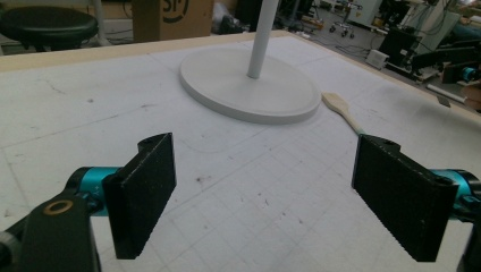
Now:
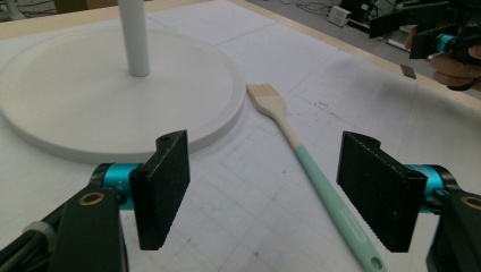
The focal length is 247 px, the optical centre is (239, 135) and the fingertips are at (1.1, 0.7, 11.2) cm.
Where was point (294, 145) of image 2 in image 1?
[356, 129]
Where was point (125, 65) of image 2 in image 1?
[245, 70]
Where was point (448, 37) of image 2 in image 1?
[471, 69]
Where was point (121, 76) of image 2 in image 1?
[242, 77]
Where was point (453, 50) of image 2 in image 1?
[474, 78]
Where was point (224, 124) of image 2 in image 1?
[311, 110]
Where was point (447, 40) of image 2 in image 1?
[470, 71]
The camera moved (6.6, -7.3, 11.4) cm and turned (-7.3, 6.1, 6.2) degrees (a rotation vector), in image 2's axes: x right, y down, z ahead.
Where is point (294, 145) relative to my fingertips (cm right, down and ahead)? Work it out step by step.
In image 1: (356, 129)
Lens distortion: small
With the camera's turn undone = (356, 129) rotated by (7.3, -6.1, -6.2) degrees = (324, 87)
Disparity in y = 87 - 145 = -58 px
Pixels from centre = 87 - 135 = -48 px
Depth = (focal length * move down - pixels from centre * move ahead) / disparity = (247 * (-7.3) - (-48) * 11.4) / (-58) = (-1803.1 - (-547.2)) / (-58) = -1255.9 / (-58) = 21.7 cm
Right of the camera = (x - centre x) * depth / focal length = (294 - 239) * 21.7 / 247 = 4.8 cm
Down from the camera = (y - centre y) * depth / focal length = (145 - 135) * 21.7 / 247 = 0.9 cm
From the fingertips = (right, down, depth) - fingertips = (4.8, 0.9, 21.7) - (1.1, 0.7, 11.2) = (3.7, 0.2, 10.5) cm
Is that point where the fingertips would close? no
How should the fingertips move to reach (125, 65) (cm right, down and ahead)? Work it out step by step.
In image 1: (245, 70)
Lens distortion: small
With the camera's turn undone = (245, 70) rotated by (7.3, -6.1, -6.2) degrees = (209, 36)
Disparity in x = 209 - 125 = 84 px
Pixels from centre = 209 - 239 = -30 px
Depth = (focal length * move right - pixels from centre * move ahead) / disparity = (247 * 6.6 - (-30) * 11.4) / 84 = (1630.2 - (-342)) / 84 = 1972.2 / 84 = 23.5 cm
Right of the camera ≈ -11.0 cm
Down from the camera ≈ -6.8 cm
From the fingertips = (right, down, depth) - fingertips = (-11.0, -6.8, 23.5) - (1.1, 0.7, 11.2) = (-12.1, -7.5, 12.3) cm
Is that point where the fingertips would close? no
